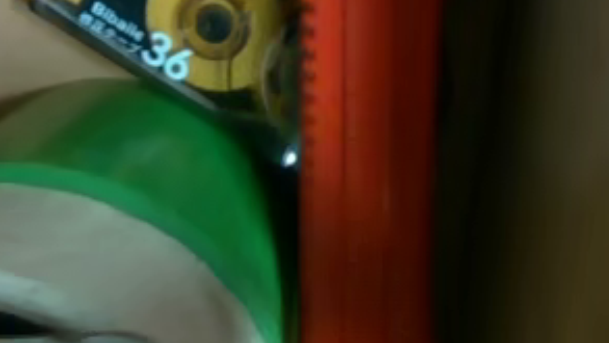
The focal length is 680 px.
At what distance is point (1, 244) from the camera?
9.7cm

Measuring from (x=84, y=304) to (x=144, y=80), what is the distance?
65 mm

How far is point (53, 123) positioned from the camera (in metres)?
0.13

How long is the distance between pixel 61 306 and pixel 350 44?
5.8 cm

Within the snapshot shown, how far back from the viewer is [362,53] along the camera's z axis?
11.0cm

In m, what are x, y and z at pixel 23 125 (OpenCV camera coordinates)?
(-0.052, -0.008, 0.130)

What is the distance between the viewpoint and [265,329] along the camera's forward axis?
11.2 centimetres

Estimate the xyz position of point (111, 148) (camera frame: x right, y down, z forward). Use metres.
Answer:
(-0.033, -0.004, 0.119)

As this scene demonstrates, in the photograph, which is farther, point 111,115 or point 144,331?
point 111,115

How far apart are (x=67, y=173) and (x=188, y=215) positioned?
2.0cm

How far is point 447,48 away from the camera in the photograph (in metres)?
0.15

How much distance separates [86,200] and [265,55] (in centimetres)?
4.8

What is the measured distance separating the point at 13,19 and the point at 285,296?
0.09 m

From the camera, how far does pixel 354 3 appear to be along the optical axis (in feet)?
0.35

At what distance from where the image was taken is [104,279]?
0.10 m

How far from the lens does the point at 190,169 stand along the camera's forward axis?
0.12m

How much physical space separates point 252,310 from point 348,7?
52 mm

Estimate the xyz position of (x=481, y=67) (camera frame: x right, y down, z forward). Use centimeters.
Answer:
(3.9, -2.3, 14.8)

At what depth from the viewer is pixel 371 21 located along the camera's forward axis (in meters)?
0.11
